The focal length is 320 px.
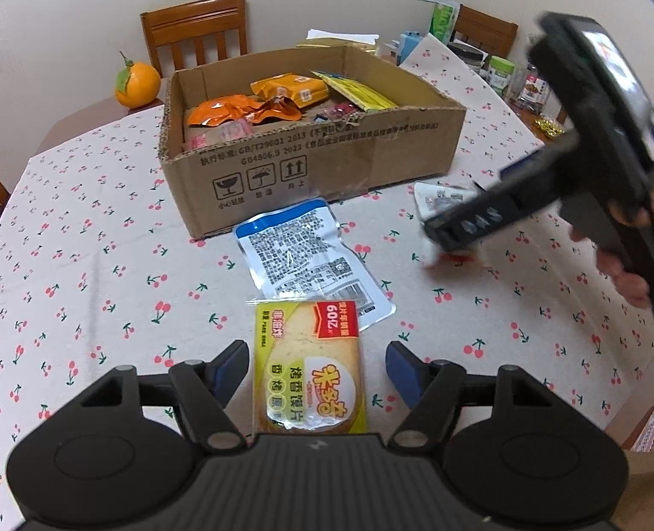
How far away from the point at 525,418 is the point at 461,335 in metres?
0.141

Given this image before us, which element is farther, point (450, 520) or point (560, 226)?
point (560, 226)

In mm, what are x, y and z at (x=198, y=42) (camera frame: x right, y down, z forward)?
(-460, -820, 882)

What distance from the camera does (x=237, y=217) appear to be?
0.757 ft

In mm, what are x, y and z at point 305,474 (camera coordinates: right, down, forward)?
(-4, 38, 49)

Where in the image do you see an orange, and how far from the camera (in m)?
(138, 81), 0.367 m

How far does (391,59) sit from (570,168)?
23.41 inches

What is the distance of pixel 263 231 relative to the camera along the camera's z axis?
0.231 metres

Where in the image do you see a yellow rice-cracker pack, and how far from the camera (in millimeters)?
[309, 369], 138 millimeters

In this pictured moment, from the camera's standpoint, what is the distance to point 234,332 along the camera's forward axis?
189mm

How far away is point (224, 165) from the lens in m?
0.191

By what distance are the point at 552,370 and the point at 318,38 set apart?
55.6cm

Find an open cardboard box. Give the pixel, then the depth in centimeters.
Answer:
[321, 173], 23.2 centimeters

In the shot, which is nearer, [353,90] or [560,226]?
[560,226]

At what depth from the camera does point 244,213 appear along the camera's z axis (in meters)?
0.231

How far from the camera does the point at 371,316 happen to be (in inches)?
7.87

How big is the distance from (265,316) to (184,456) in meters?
0.106

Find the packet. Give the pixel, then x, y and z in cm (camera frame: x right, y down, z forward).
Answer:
[437,198], at (9.8, -5.9, 26.6)

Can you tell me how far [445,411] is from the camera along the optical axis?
2.71 inches

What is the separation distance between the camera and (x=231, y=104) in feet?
1.022

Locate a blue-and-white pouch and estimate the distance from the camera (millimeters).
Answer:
(309, 254), 217 millimeters

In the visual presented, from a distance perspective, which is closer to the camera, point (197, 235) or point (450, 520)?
point (450, 520)
